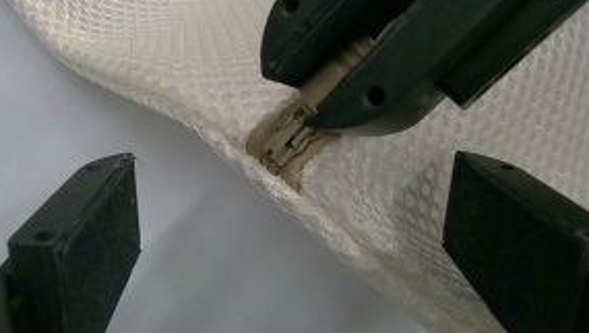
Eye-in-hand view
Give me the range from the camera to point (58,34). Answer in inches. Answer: Roughly 5.3 in
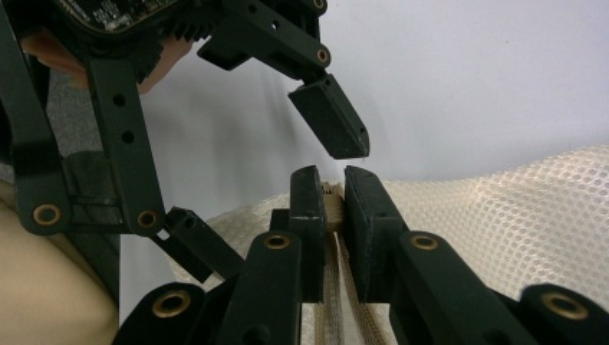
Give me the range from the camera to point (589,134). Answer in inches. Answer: Roughly 7.3 in
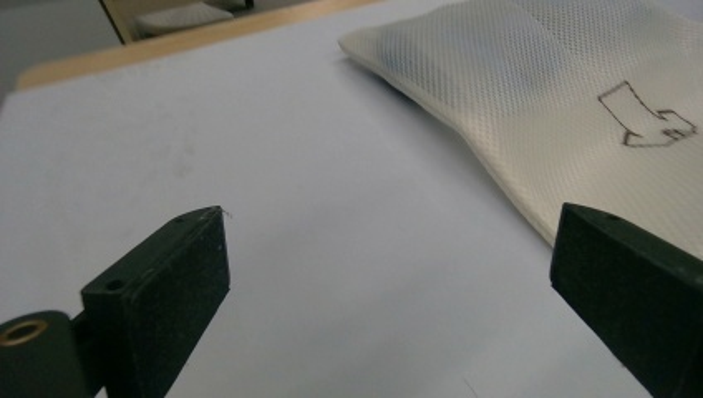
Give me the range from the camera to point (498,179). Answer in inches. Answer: Roughly 8.3 in
